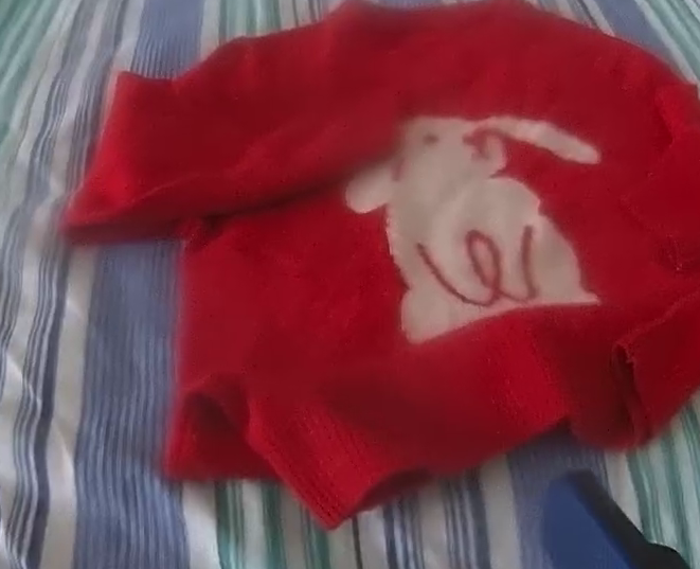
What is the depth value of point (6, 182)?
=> About 15.6 inches
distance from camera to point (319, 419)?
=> About 11.4 inches
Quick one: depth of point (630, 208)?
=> About 15.7 inches
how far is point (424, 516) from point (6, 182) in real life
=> About 13.2 inches
